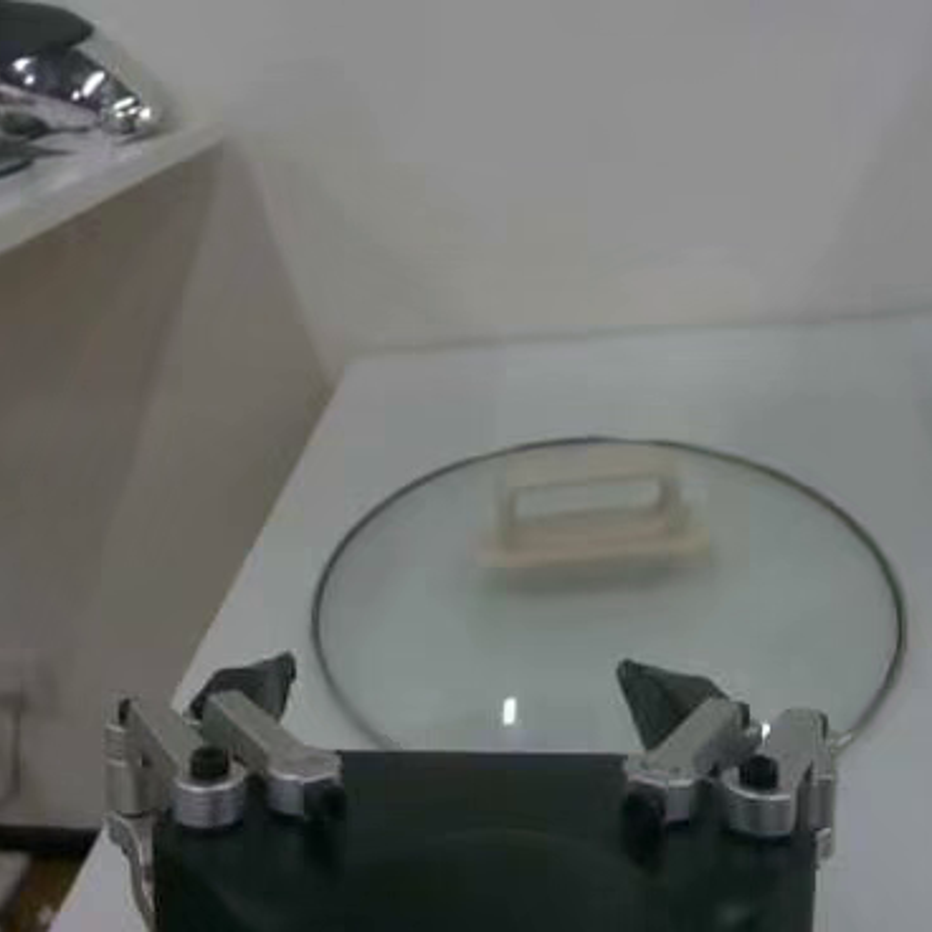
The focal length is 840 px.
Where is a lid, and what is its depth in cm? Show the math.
Pixel: (563, 558)
Endpoints: (317, 595), (900, 595)
Span in the image = 900 - 317 = 583 px
Physical span: about 28.0 cm
Depth = focal length * physical span / span in the image = 840 * 28.0 / 583 = 40.3 cm
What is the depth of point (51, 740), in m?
1.058
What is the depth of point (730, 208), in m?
0.620
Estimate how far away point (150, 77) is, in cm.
61.7
